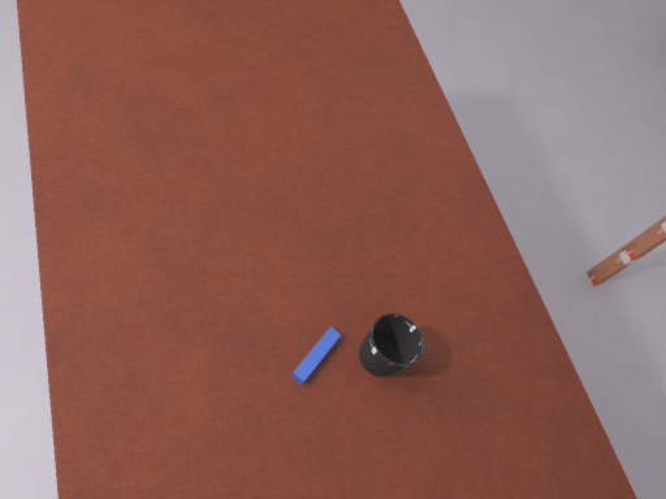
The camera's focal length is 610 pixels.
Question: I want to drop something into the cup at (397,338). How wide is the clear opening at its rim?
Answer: approx. 2 inches

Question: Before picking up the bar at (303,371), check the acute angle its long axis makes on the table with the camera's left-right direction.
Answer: approx. 55 degrees

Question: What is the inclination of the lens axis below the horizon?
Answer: approx. 53 degrees

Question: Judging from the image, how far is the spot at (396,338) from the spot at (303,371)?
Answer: approx. 4 inches

